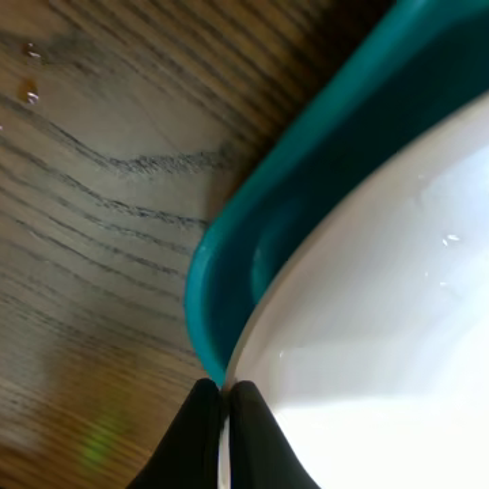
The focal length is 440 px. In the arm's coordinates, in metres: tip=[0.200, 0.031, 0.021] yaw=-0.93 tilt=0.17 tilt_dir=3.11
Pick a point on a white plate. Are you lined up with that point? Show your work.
White plate: pixel (467, 272)
Where the gripper would land: (227, 349)
Gap right in the picture ≈ 0.055 m
Gap up in the picture ≈ 0.020 m
Picture right, in the arm's axes = (cos(yaw), sin(yaw)) = (cos(-0.93), sin(-0.93)) = (0.598, -0.802)
Picture up, in the arm's axes = (-sin(yaw), cos(yaw)) = (0.802, 0.598)
Move = gap right × picture right + gap up × picture up = 0.055 × (0.598, -0.802) + 0.020 × (0.802, 0.598) = (0.049, -0.032) m
New position = tip + move = (0.200, 0.031) + (0.049, -0.032) = (0.249, -0.001) m
Length of the move = √(0.049² + (-0.032)²) = 0.059 m
Lined up (within 0.02 m)? 0.059 ≥ 0.02, so no
